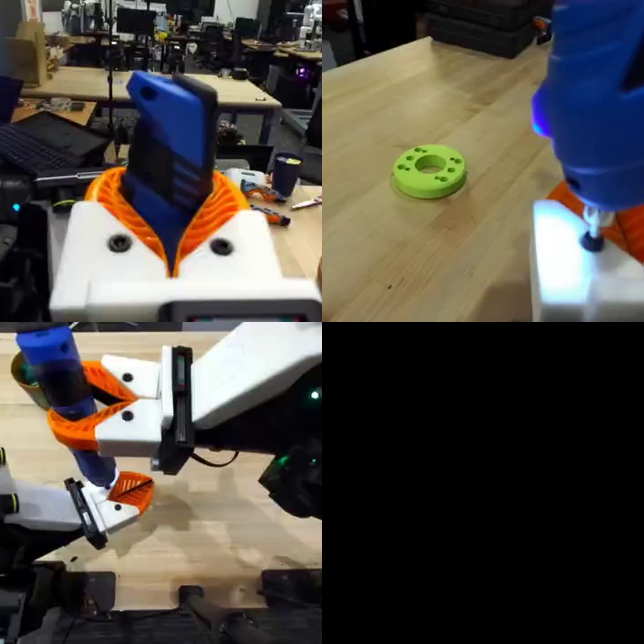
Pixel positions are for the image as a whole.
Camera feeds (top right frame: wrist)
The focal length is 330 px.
Please give distance of the disc at pixel 429,170 from point 386,219. Round it.
About 9cm
Given point 344,167 and point 507,96, return the one farther from the camera.
Point 507,96
Point 598,176 or the disc at pixel 429,170: which one is farther away from the camera?
The disc at pixel 429,170
how far point 446,209 from point 507,96
Round it.
About 31cm
how far away is point 625,130 from point 355,155
Round it.
About 43cm
what depth is point 625,130 at
Round it.
About 9cm
